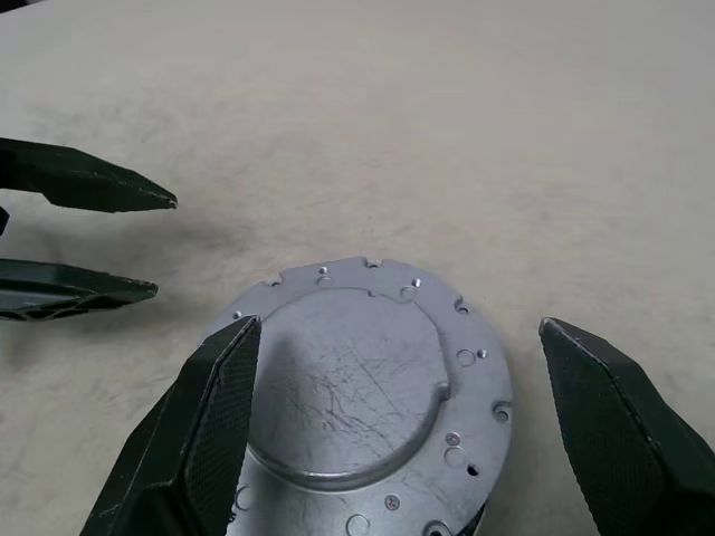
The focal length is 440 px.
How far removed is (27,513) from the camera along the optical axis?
9.9cm

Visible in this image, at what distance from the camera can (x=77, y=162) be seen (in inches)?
5.15

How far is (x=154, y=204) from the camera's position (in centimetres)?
13.5

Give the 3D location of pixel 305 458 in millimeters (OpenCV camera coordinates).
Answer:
(-9, 36, 83)

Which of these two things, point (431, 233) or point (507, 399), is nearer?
point (507, 399)

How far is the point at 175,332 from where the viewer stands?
0.433 ft

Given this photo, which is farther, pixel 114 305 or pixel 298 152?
pixel 298 152

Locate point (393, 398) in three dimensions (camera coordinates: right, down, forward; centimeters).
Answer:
(0.8, 2.5, 8.5)

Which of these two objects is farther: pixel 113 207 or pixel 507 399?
pixel 113 207

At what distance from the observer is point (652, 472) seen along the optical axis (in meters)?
0.060

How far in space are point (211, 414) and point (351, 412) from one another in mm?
29

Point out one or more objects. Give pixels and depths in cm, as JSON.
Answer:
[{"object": "matte grey lid", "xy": [358, 391], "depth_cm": 8.9}]

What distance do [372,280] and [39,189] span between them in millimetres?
107

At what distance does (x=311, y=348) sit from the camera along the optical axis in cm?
10.5

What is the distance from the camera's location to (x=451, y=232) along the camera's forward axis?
0.469 ft

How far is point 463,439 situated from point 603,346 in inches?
1.23

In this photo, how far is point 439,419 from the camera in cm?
8.4
